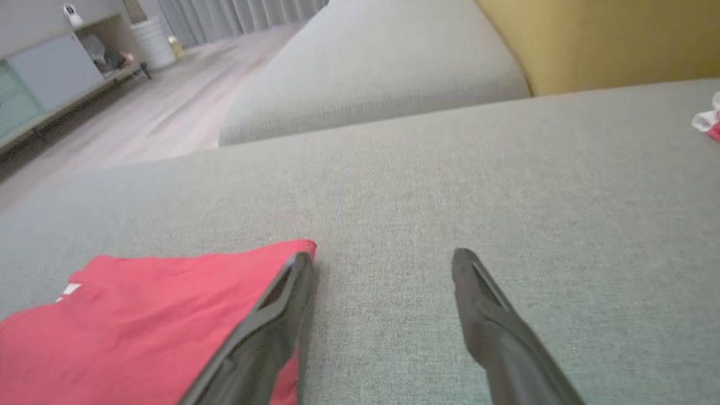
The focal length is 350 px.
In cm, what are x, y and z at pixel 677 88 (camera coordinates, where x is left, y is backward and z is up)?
(-31.6, -33.4, 11.4)

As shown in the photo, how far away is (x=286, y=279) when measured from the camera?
97 millimetres

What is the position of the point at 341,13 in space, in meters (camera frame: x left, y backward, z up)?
(0.053, -1.087, 0.558)

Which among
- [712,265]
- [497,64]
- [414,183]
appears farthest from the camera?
[497,64]

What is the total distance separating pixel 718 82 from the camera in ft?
1.121

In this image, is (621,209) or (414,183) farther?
(414,183)

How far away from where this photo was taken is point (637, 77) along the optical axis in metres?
0.449

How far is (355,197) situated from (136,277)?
0.162 m

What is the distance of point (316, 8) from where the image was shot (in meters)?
3.495

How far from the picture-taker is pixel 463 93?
55.3 centimetres

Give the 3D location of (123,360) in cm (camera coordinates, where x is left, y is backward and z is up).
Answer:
(11.0, -15.9, -7.3)

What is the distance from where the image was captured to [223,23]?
3659 mm

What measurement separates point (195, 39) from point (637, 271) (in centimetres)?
437.8

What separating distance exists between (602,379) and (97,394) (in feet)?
0.735

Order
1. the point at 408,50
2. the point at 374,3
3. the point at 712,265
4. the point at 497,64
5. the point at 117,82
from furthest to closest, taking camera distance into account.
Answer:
the point at 117,82, the point at 374,3, the point at 408,50, the point at 497,64, the point at 712,265

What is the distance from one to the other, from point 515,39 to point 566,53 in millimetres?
212

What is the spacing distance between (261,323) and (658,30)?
1.845 ft

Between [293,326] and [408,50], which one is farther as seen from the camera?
[408,50]

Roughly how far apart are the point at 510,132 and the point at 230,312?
0.272 metres

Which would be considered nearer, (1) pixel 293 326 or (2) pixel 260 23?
(1) pixel 293 326

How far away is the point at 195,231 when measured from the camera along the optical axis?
0.301m

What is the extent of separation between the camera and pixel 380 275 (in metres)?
0.212

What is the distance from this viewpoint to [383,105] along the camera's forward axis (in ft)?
1.887
